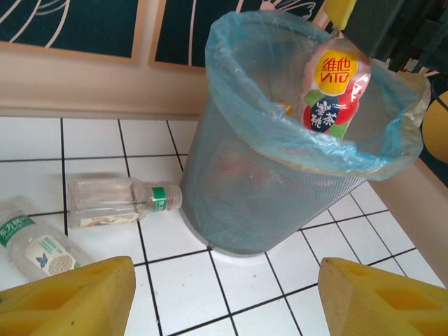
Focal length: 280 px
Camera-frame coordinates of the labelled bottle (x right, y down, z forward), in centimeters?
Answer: (11.3, -7.8, 27.6)
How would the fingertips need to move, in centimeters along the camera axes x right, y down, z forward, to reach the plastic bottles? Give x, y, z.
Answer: (-14.4, 1.1, 28.9)
